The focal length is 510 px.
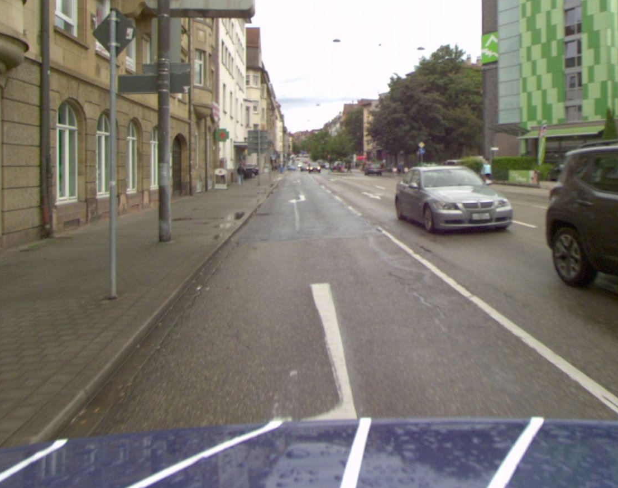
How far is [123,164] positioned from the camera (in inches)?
593

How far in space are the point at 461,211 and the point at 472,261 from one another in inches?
65.0

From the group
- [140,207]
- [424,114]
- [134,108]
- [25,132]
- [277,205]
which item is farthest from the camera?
[424,114]

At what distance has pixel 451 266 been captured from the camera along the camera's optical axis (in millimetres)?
8210

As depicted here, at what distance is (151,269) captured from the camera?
8398mm

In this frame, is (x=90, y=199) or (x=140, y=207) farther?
(x=140, y=207)

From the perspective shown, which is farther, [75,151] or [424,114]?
[424,114]

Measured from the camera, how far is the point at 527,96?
40.9 m

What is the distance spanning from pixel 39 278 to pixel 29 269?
0.77 metres

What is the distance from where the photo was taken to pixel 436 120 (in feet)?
218

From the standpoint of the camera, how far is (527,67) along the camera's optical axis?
133ft

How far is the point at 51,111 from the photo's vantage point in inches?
422

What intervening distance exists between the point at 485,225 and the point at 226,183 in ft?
91.5

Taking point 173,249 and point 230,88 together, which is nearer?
point 173,249

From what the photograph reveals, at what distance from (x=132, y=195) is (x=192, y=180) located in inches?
305

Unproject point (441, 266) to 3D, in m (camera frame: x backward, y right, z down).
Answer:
(-8.24, 2.23, 0.34)

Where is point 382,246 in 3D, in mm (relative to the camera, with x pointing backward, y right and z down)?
(-10157, 1551, 22)

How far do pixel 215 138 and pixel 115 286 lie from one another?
24.5 metres

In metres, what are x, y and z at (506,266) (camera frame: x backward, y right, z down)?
(-7.92, 3.20, 0.35)

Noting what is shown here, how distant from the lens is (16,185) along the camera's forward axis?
9609 millimetres

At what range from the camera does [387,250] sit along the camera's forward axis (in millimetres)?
9853

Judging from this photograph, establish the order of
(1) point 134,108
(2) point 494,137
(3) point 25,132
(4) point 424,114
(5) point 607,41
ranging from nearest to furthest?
(3) point 25,132 < (1) point 134,108 < (5) point 607,41 < (2) point 494,137 < (4) point 424,114

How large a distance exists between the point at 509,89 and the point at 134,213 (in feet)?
123
